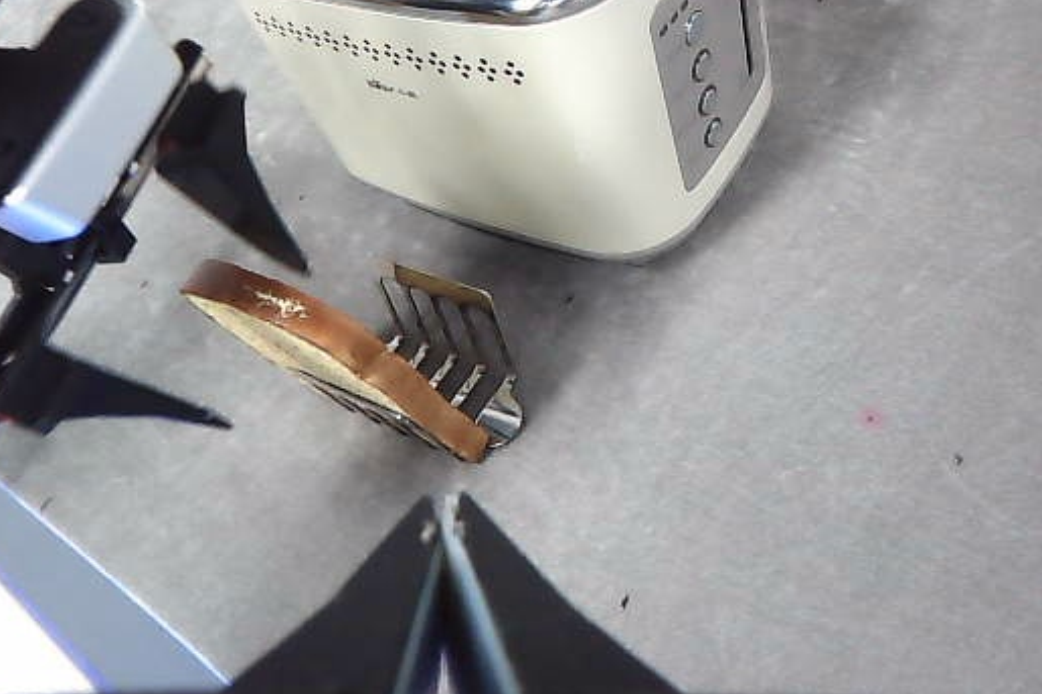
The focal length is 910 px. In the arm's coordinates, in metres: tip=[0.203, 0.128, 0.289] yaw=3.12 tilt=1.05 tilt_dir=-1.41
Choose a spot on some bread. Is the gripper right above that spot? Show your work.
Bread: at (351, 357)
Going straight down, the gripper lands: below the image
Offset right in the image: about -0.083 m
Offset up in the image: about 0.156 m
Image right, in the arm's axes = (cos(yaw), sin(yaw)) = (cos(3.12), sin(3.12)) = (-1.000, 0.022)
Image up, in the arm's axes = (-sin(yaw), cos(yaw)) = (-0.022, -1.000)
Move = offset right * image right + offset up * image up = -0.083 * (-1.000, 0.022) + 0.156 * (-0.022, -1.000) = (0.080, -0.158) m
Target = tip + move = (0.203, 0.128) + (0.080, -0.158) = (0.283, -0.030) m
Distance to move = sqrt(0.080^2 + (-0.158)^2) = 0.177 m
Lined up (within 0.02 m)? 0.177 >= 0.02, so no
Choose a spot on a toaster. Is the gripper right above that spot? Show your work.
Toaster: at (490, 85)
Going straight down, the gripper lands: below the image
Offset right in the image: about -0.020 m
Offset up in the image: about 0.269 m
Image right, in the arm's axes = (cos(yaw), sin(yaw)) = (cos(3.12), sin(3.12)) = (-1.000, 0.022)
Image up, in the arm's axes = (-sin(yaw), cos(yaw)) = (-0.022, -1.000)
Move = offset right * image right + offset up * image up = -0.020 * (-1.000, 0.022) + 0.269 * (-0.022, -1.000) = (0.014, -0.269) m
Target = tip + move = (0.203, 0.128) + (0.014, -0.269) = (0.217, -0.141) m
Distance to move = sqrt(0.014^2 + (-0.269)^2) = 0.269 m
Lined up (within 0.02 m)? 0.269 >= 0.02, so no
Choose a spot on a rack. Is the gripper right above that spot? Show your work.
Rack: at (460, 357)
Going straight down, the gripper lands: below the image
Offset right in the image: about -0.072 m
Offset up in the image: about 0.235 m
Image right, in the arm's axes = (cos(yaw), sin(yaw)) = (cos(3.12), sin(3.12)) = (-1.000, 0.022)
Image up, in the arm's axes = (-sin(yaw), cos(yaw)) = (-0.022, -1.000)
Move = offset right * image right + offset up * image up = -0.072 * (-1.000, 0.022) + 0.235 * (-0.022, -1.000) = (0.067, -0.237) m
Target = tip + move = (0.203, 0.128) + (0.067, -0.237) = (0.270, -0.109) m
Distance to move = sqrt(0.067^2 + (-0.237)^2) = 0.246 m
Lined up (within 0.02 m)? 0.246 >= 0.02, so no
